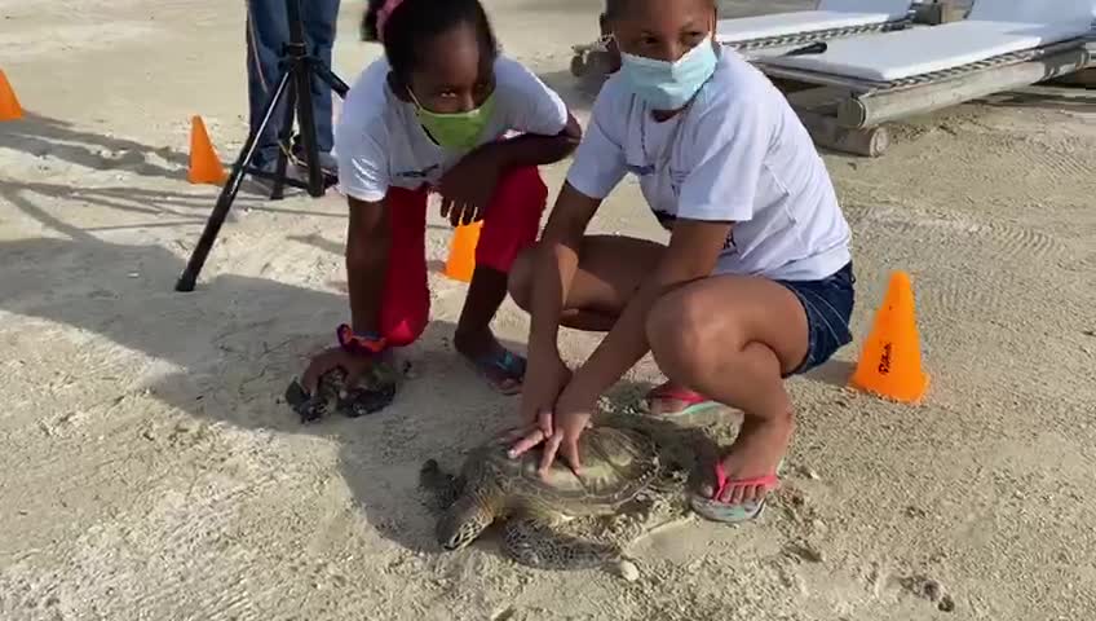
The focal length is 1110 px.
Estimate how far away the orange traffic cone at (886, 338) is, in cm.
262.3
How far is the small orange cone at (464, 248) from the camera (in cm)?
337.9
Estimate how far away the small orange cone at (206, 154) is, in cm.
436.3
